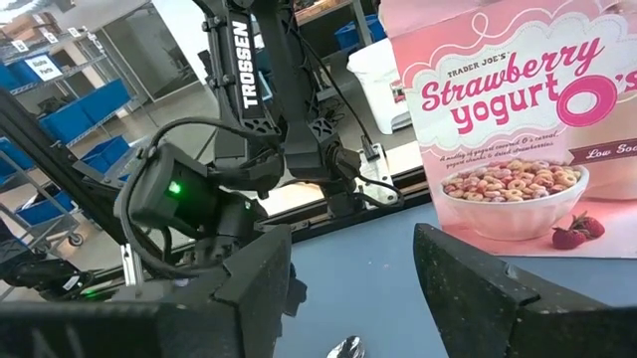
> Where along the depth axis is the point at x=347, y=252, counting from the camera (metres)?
Somewhere near 0.467 metres.
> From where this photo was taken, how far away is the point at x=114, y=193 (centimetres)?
47.5 centimetres from the camera.
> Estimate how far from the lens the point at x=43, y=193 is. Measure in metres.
That's 2.851 metres.
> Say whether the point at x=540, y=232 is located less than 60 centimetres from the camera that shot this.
Yes.
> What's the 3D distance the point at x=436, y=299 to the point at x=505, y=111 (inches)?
~9.3 inches
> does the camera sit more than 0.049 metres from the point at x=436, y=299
Yes.
